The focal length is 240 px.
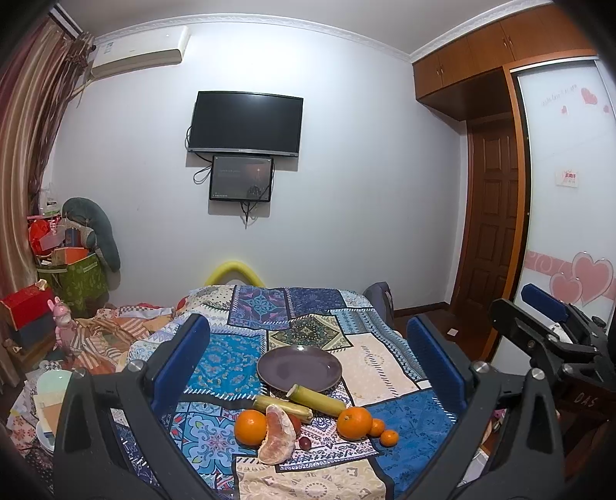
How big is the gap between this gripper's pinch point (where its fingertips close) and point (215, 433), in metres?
0.355

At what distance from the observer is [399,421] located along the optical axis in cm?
35.0

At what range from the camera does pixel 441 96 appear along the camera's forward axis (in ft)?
4.848

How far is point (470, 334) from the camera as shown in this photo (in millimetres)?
1663

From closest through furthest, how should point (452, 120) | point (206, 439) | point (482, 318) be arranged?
point (206, 439), point (482, 318), point (452, 120)

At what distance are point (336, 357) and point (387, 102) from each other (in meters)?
1.939

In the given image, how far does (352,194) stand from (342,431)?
158.1 cm

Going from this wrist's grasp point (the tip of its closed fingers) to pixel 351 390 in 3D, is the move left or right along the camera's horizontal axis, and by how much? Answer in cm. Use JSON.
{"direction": "right", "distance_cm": 9.4}

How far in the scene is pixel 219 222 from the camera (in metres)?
1.483

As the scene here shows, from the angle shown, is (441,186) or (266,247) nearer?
(266,247)

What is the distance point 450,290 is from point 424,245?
2.157 feet

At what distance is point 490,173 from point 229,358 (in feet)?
7.784

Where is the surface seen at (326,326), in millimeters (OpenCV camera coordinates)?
(57, 254, 740)

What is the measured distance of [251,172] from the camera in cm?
140.8

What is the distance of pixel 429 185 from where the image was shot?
1.887 metres

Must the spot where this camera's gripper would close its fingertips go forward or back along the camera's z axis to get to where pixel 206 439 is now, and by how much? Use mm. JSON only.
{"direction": "forward", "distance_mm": 138}

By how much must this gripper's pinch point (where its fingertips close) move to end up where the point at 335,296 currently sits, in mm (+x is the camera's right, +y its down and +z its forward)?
(103, 153, 776)

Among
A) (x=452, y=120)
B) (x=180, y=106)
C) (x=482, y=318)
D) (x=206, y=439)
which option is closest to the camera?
(x=206, y=439)

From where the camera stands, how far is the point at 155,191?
4.312 feet

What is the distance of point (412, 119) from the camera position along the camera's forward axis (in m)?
1.724

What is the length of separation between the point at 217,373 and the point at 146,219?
4.400 feet

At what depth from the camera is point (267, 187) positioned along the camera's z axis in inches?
57.30

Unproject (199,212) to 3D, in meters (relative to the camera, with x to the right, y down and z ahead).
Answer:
(-0.724, -0.238, 1.431)

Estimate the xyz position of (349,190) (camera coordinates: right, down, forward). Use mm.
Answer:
(291, -425, 1683)

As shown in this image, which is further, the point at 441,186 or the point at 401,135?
the point at 441,186

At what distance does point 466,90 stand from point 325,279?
1921 mm

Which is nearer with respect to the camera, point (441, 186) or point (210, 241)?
point (210, 241)
